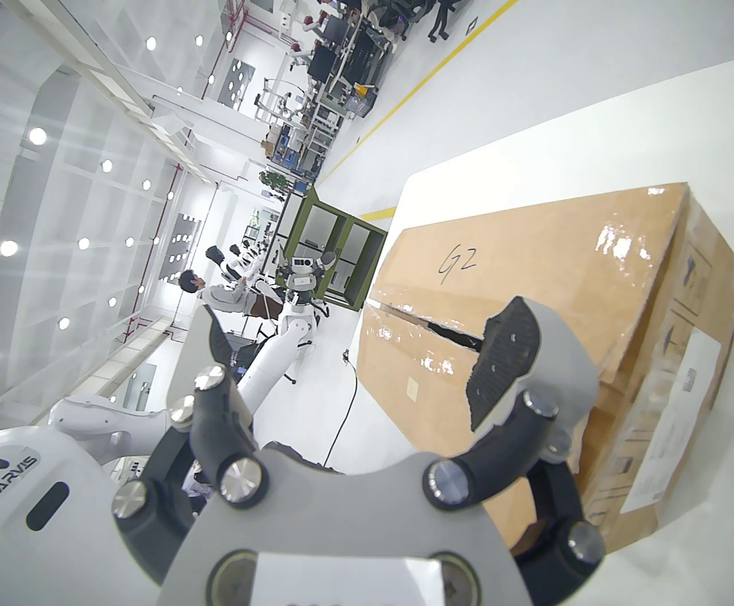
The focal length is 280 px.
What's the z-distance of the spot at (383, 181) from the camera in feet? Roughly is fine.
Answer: 9
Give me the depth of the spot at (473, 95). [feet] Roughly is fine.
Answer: 6
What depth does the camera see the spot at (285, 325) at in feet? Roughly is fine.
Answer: 2
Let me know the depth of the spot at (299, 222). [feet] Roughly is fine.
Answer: 6
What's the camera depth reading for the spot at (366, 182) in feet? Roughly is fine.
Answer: 11
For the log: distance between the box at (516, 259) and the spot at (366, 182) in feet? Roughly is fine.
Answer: 11
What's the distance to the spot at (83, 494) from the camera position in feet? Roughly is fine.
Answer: 1
